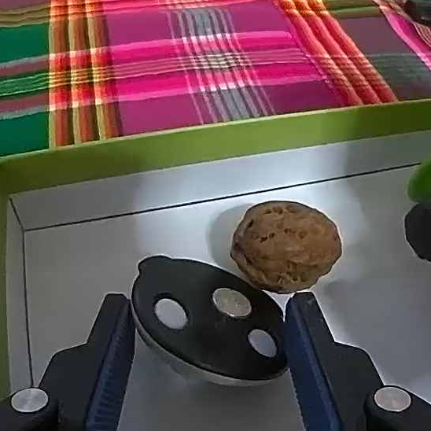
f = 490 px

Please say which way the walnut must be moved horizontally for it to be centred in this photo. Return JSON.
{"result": "left"}
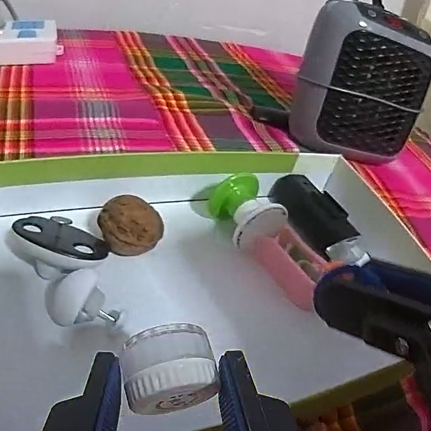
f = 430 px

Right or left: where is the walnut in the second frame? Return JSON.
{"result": "left"}
